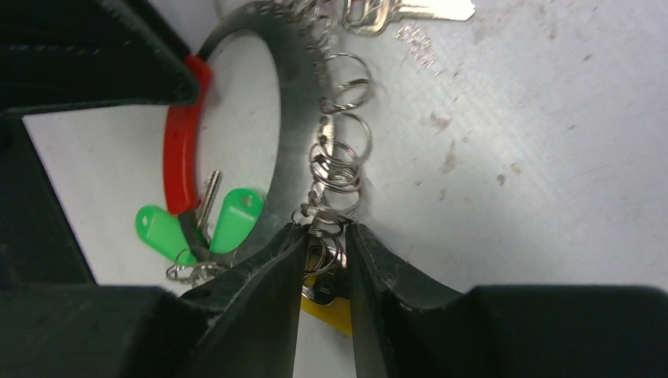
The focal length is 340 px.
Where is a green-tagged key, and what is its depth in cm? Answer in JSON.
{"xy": [242, 202], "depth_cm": 16.6}
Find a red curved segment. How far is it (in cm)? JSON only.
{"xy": [182, 125], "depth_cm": 17.4}
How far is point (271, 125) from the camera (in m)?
0.164
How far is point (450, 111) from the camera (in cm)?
13.7
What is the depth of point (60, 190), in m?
0.215
